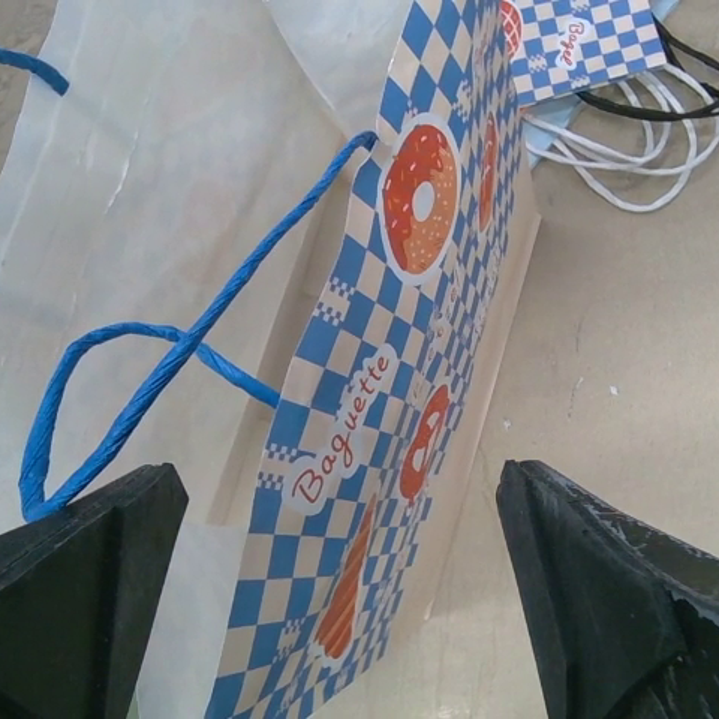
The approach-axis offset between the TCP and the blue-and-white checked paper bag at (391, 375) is 0.054 metres.
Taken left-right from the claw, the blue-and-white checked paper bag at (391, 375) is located 0.013 metres to the right.
